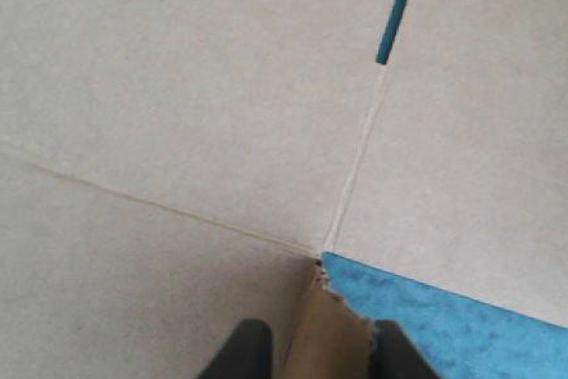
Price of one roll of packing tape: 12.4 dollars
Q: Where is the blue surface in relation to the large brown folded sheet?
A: Under the brown sheet
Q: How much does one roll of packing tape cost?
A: One roll of packing tape costs 12.4 dollars.
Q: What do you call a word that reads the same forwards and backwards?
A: A palindrome
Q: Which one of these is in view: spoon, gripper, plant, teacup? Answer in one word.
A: Gripper
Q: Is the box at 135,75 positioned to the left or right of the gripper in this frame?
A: left
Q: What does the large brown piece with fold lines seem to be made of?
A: Corrugated cardboard
